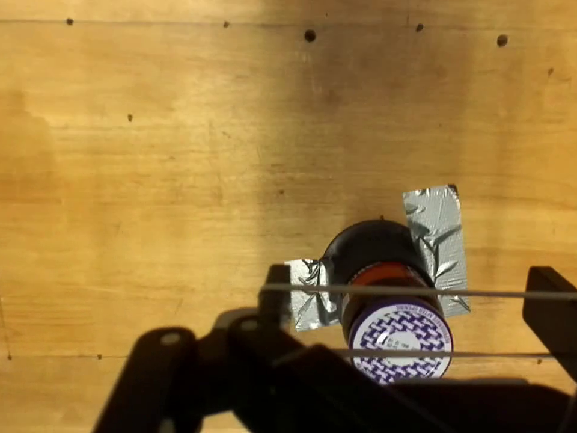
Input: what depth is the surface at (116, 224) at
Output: Around 41.3 centimetres
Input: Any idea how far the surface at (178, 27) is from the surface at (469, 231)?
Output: Around 30.6 centimetres
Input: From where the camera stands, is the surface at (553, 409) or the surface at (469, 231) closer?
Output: The surface at (553, 409)
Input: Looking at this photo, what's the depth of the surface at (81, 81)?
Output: Around 38.8 centimetres
